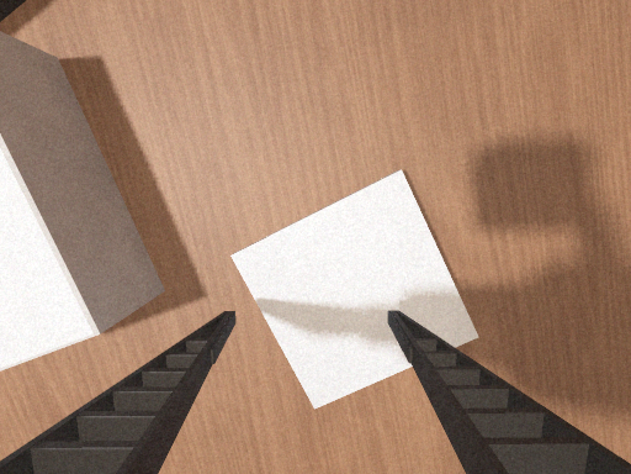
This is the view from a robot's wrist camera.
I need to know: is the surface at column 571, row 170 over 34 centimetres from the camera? no
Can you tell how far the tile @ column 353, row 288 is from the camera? 15.2 centimetres
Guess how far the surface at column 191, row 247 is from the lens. 16.1 centimetres
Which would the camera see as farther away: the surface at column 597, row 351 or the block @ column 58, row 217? the surface at column 597, row 351
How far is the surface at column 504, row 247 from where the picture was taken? 15.5 centimetres
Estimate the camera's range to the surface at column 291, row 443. 17.5 centimetres
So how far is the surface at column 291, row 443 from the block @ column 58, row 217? 14.6 centimetres
